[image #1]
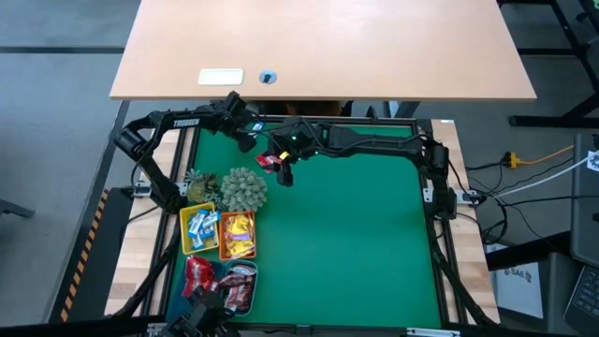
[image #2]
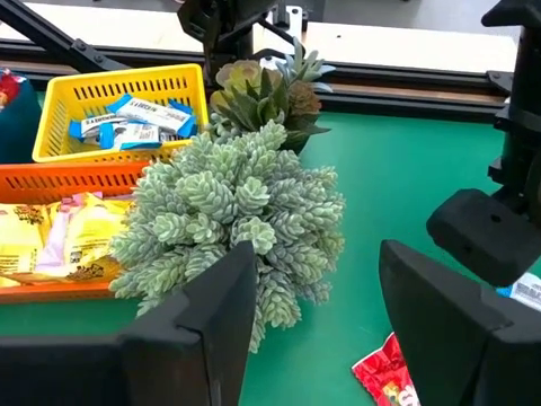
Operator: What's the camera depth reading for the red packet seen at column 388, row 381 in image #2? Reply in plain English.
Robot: Along the camera's viewing axis, the red packet seen at column 388, row 381 in image #2 is 10.6 in out.
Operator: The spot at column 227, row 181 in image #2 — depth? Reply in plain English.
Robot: The camera sees the spot at column 227, row 181 in image #2 at a depth of 8.7 in.
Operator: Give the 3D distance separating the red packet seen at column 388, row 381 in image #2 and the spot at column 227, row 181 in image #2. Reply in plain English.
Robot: The spot at column 227, row 181 in image #2 lies at a distance from the red packet seen at column 388, row 381 in image #2 of about 7.5 in.
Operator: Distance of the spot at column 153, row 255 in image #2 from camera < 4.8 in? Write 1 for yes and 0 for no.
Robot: 0
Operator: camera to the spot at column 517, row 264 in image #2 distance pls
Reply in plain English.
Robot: The scene depth at the spot at column 517, row 264 in image #2 is 8.2 in.
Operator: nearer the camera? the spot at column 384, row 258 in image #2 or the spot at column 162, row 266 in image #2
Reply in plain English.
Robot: Out of the spot at column 384, row 258 in image #2 and the spot at column 162, row 266 in image #2, closest to the camera is the spot at column 384, row 258 in image #2.
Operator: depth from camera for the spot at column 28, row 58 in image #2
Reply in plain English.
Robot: From where the picture was taken, the spot at column 28, row 58 in image #2 is about 18.4 in away.
